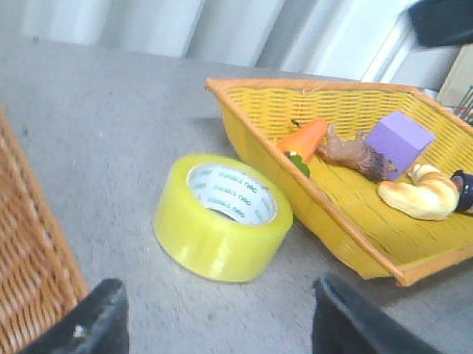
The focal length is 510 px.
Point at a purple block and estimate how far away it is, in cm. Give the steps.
Location: (399, 137)
Endpoints: (376, 126), (414, 160)
Span in the image = √((414 − 376)² + (160 − 126)²) = 51 px
Physical span ≈ 6.3 cm
Distance = focal length × physical span / span in the image = 510 × 6.3 / 51 = 63.0 cm
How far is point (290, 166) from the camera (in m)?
0.466
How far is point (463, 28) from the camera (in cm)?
25.1
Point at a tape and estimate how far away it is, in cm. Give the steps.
Location: (223, 219)
Endpoints: (164, 190), (277, 247)
Span in the image = √((277 − 164)² + (247 − 190)²) = 127 px
Physical span ≈ 10.1 cm
Distance = focal length × physical span / span in the image = 510 × 10.1 / 127 = 40.6 cm
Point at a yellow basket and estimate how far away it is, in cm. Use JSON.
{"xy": [355, 229], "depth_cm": 42.7}
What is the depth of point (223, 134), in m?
0.585
